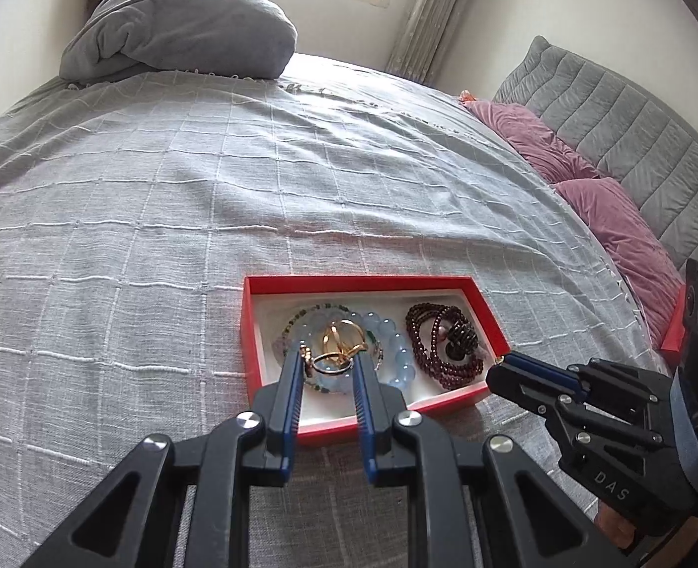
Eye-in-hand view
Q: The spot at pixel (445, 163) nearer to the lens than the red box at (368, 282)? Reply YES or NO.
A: NO
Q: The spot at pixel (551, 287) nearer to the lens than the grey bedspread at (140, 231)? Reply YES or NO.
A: NO
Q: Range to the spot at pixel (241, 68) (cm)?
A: 55.0 centimeters
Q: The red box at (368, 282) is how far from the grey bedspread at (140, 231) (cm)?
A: 20.7 centimeters
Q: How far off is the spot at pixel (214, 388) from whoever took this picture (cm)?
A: 17.3 centimeters
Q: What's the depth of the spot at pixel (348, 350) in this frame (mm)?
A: 167 millimeters
